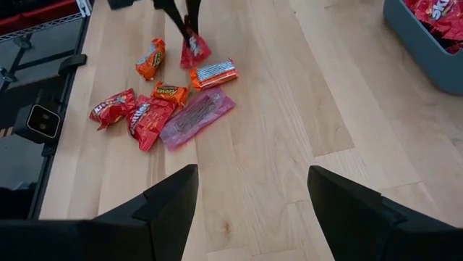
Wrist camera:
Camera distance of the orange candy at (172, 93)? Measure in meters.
Roughly 0.343 m
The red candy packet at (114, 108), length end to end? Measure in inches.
Roughly 2.7 in
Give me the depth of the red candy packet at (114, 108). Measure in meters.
Roughly 0.350 m
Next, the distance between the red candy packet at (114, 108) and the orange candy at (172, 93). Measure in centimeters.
Roughly 9.2 cm
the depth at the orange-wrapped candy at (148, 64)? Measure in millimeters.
Roughly 382 mm
